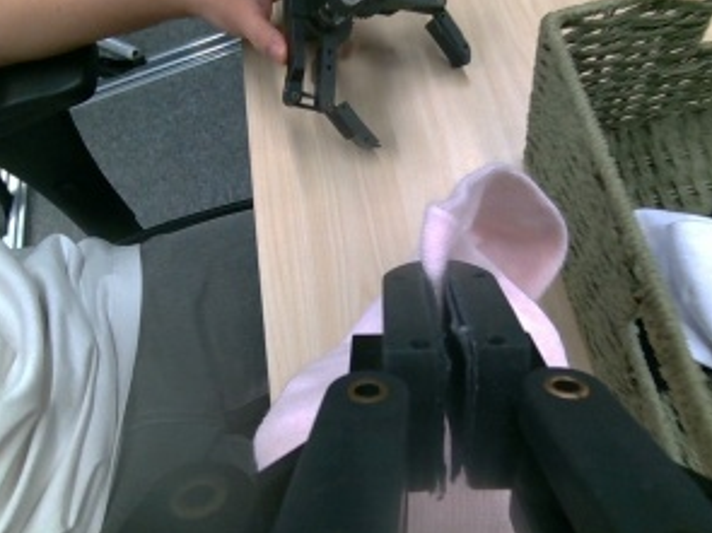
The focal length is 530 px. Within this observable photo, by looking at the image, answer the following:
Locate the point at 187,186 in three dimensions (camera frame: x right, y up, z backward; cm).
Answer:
(-40.0, 19.0, -128.2)

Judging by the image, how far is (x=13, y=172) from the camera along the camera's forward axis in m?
0.521

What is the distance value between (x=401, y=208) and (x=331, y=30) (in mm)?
127

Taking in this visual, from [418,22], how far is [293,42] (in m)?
0.131

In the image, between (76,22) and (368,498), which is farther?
(76,22)

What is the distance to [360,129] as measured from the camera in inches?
14.34

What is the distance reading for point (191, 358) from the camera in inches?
17.45

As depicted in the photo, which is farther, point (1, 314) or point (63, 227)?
point (63, 227)

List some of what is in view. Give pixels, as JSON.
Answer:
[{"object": "pink sock", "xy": [498, 227]}]

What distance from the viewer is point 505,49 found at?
0.392 m

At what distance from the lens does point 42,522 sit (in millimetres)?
350

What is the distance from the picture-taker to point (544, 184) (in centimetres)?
31.6

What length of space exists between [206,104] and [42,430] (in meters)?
1.150

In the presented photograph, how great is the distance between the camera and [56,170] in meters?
0.527

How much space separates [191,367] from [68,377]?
3.53 inches

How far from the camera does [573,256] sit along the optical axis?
0.284 meters

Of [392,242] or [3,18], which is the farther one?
[3,18]

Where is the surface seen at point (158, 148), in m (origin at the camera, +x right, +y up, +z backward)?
(-0.493, 0.297, -1.350)
